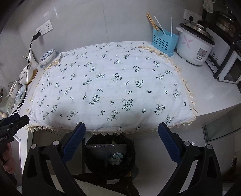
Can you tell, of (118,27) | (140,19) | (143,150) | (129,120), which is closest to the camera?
(129,120)

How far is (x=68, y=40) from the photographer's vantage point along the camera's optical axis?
1.638 ft

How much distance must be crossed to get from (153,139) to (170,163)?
0.393 meters

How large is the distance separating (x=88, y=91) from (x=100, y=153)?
1.291ft

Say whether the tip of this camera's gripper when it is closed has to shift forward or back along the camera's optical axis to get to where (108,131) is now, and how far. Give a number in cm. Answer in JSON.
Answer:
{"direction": "forward", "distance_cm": 17.7}

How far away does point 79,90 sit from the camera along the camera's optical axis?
366 mm

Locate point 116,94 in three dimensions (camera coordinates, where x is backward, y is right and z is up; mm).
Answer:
(-343, -23, 13)

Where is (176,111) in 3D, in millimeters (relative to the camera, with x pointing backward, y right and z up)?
(-293, 193, -47)

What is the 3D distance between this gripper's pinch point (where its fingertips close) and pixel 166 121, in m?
0.217

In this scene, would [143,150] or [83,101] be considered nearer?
[83,101]

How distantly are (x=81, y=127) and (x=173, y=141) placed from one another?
102 mm

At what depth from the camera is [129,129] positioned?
0.959ft

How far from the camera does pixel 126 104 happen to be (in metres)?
0.321

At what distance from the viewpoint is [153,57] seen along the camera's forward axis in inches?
17.76

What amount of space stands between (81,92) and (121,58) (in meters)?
0.266

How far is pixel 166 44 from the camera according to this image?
0.410 m

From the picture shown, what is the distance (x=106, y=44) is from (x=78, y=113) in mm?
489

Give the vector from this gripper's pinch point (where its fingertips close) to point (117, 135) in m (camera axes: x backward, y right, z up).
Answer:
(-0.339, -0.031, -0.161)

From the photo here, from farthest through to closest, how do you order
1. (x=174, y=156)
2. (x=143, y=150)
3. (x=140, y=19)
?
(x=143, y=150)
(x=140, y=19)
(x=174, y=156)

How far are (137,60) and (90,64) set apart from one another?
24.8 cm

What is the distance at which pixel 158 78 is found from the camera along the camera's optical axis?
1.226 ft

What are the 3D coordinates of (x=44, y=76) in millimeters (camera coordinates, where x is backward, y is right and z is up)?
(-444, -526, 148)

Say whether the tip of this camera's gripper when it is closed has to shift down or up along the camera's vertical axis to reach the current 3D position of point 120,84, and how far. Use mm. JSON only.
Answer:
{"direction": "up", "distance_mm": 92}

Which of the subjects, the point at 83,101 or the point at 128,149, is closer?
the point at 83,101

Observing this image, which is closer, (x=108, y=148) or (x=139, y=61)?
(x=139, y=61)

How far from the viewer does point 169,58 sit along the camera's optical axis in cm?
42.5

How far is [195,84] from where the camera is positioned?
351 millimetres
